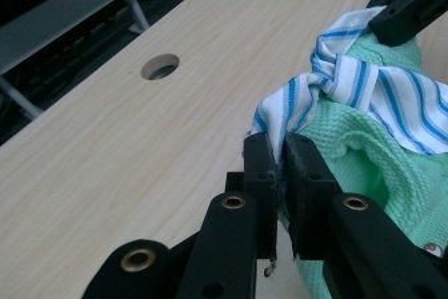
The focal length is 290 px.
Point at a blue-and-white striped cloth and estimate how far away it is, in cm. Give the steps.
Location: (434, 115)
Edges: (313, 51), (428, 152)
Apparent size = √((428 − 313)² + (152 − 51)²) = 153 px
Physical size ≈ 7.0 cm
Depth = focal length × physical size / apparent size = 290 × 7.0 / 153 = 13.3 cm
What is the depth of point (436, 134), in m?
0.130
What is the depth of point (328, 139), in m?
0.107
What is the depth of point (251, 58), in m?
0.333
